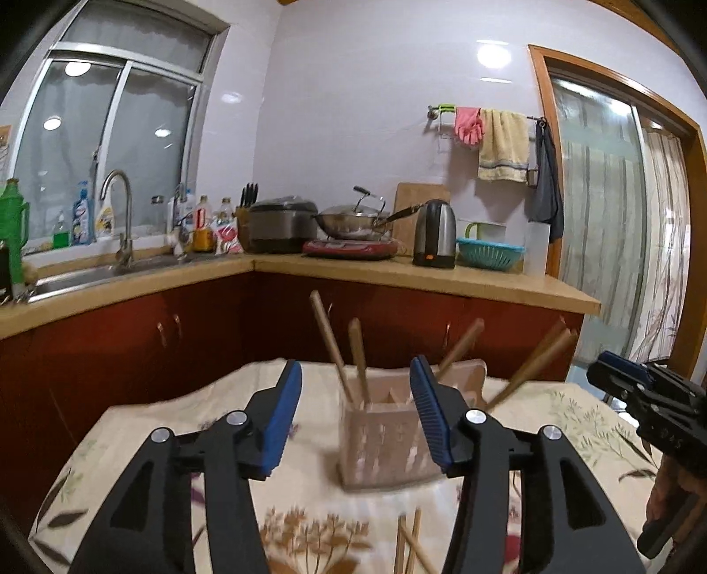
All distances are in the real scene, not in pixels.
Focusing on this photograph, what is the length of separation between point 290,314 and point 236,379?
0.399 meters

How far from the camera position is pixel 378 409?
0.233 metres

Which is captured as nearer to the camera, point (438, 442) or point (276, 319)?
point (438, 442)

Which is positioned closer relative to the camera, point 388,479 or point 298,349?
point 388,479

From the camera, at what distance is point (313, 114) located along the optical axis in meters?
1.308

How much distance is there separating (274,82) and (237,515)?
2065 mm

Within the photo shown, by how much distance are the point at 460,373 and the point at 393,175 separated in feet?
3.771

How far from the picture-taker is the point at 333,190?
135.9 centimetres

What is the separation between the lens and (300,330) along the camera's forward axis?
3.007ft

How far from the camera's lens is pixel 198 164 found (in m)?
1.143

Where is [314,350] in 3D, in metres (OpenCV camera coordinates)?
(-0.141, 0.184, 0.911)

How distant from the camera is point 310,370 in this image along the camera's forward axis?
601mm

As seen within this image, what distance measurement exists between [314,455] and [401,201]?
45.11 inches

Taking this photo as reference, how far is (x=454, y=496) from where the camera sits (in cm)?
25.7

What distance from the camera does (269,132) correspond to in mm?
1437

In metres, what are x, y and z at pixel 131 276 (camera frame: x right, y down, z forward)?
(-0.582, -0.053, 0.522)

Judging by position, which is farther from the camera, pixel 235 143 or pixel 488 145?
pixel 235 143

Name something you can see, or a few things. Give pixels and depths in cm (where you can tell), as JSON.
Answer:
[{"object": "tablecloth", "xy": [143, 432]}, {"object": "holder", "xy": [382, 435], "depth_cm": 24.4}]
